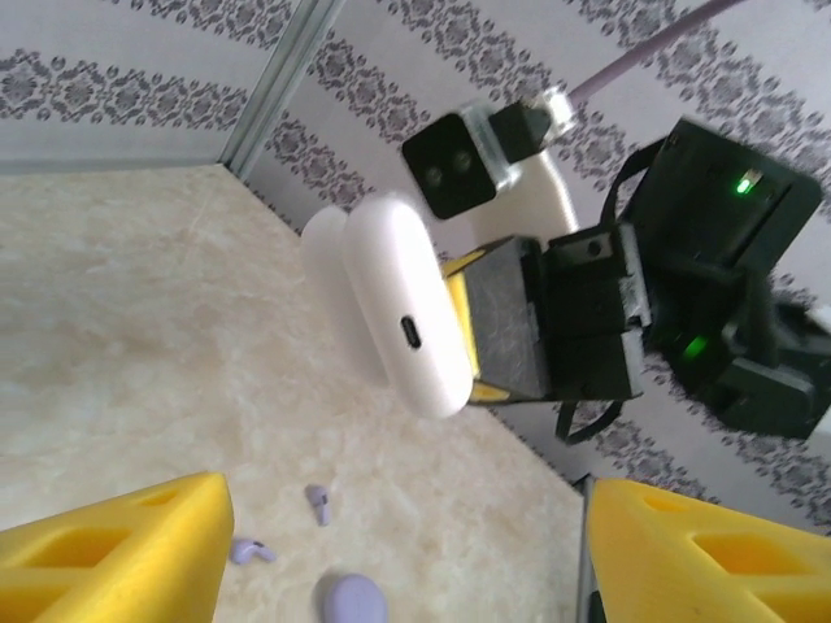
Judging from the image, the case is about 5.5 cm long.
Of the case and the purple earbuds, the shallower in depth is the case.
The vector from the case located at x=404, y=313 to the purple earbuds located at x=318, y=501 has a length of 34.5 cm.
